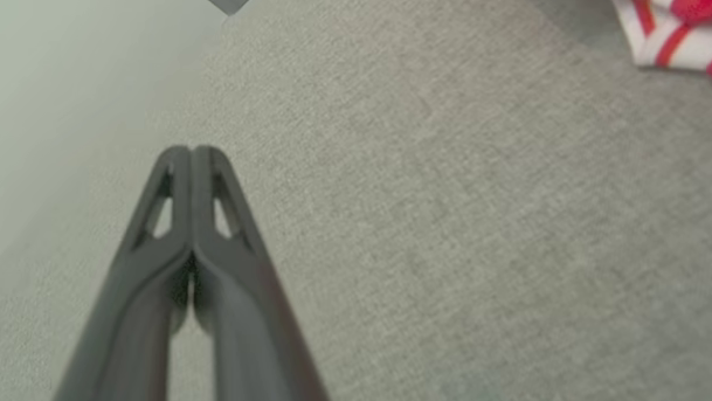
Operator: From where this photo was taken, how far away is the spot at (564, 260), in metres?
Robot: From where the picture was taken, the spot at (564, 260) is about 0.169 metres away.
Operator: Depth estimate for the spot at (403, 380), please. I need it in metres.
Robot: The estimated depth of the spot at (403, 380) from the camera is 0.179 metres.
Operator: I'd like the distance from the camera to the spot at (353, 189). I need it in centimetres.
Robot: The z-distance from the camera to the spot at (353, 189) is 22.2 centimetres.
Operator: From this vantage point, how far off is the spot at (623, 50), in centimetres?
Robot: The spot at (623, 50) has a depth from the camera of 18.4 centimetres.
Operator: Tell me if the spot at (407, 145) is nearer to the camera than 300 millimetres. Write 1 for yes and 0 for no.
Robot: 1
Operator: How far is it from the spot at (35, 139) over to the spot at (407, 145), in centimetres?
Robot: The vector from the spot at (35, 139) to the spot at (407, 145) has a length of 69.7 centimetres.
